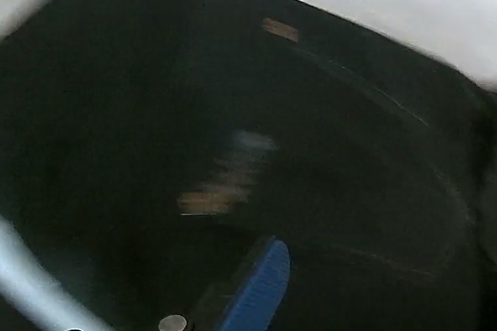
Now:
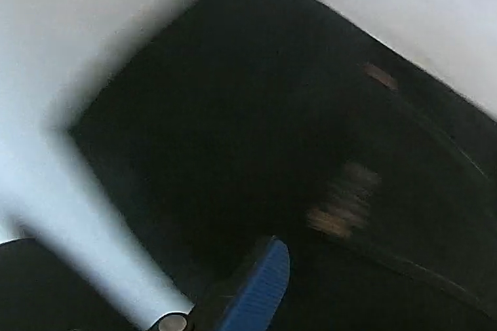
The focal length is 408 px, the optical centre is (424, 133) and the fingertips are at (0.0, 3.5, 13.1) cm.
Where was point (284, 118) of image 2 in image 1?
[159, 94]
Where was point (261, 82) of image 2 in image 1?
[133, 60]
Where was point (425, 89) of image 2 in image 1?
[342, 37]
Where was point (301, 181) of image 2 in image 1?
[179, 161]
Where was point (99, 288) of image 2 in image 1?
[11, 300]
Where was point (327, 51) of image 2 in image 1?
[212, 14]
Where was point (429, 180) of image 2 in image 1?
[348, 137]
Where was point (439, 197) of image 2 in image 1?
[361, 155]
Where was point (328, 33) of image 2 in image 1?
out of view
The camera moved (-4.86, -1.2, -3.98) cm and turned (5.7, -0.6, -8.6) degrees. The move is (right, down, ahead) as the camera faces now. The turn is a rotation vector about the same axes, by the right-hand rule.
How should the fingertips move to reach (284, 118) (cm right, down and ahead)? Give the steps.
Same point in image 1: (159, 94)
Lens distortion: too large to triangulate
Depth by eye ≈ 22.6 cm
Right of the camera ≈ -8.1 cm
Down from the camera ≈ -0.9 cm
From the fingertips = (right, down, depth) − fingertips = (-8.1, -0.9, 22.6) − (0.0, 3.5, 13.1) = (-8.1, -4.4, 9.5) cm
Would closing now pinch that exact spot? no
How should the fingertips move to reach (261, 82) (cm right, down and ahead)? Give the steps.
Same point in image 1: (133, 60)
Lens distortion: too large to triangulate
Depth by eye ≈ 22.8 cm
Right of the camera ≈ -9.7 cm
Down from the camera ≈ -3.0 cm
From the fingertips = (right, down, depth) − fingertips = (-9.7, -3.0, 22.8) − (0.0, 3.5, 13.1) = (-9.7, -6.5, 9.7) cm
Would closing now pinch that exact spot? no
